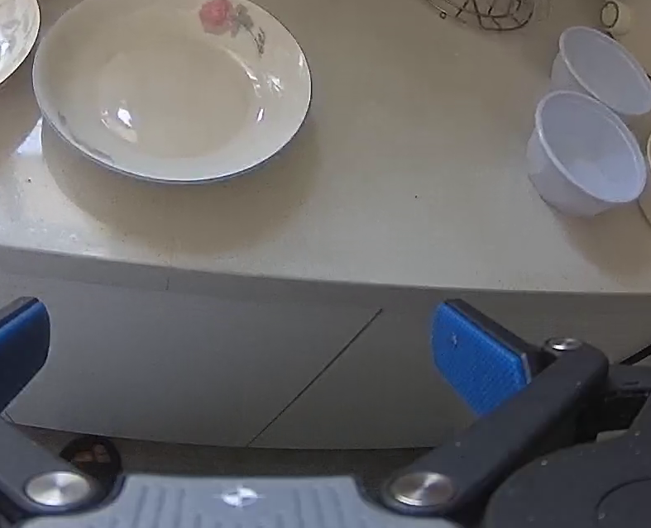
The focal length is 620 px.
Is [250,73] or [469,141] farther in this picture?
[469,141]

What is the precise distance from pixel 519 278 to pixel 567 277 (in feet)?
0.160

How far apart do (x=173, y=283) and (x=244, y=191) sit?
0.268ft

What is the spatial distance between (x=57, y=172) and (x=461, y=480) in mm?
386

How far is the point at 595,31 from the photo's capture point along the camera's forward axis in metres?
0.581

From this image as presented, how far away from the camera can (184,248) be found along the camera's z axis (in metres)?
0.392

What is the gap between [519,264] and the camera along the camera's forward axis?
464 millimetres

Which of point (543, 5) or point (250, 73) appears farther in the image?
point (543, 5)

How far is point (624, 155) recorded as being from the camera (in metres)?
0.513

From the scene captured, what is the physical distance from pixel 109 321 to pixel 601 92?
51.5 centimetres

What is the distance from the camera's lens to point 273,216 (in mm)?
423

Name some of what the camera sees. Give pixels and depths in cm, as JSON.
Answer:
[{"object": "counter", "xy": [409, 155], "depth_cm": 48.4}]

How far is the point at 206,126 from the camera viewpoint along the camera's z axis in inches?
17.11

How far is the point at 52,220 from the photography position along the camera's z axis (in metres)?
0.373

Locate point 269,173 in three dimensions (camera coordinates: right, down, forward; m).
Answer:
(-0.040, -0.064, 0.438)

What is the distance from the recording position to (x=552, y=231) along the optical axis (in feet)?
1.611

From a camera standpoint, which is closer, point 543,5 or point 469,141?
point 469,141

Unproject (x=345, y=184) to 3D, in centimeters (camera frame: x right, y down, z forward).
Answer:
(1.5, -5.8, 45.3)
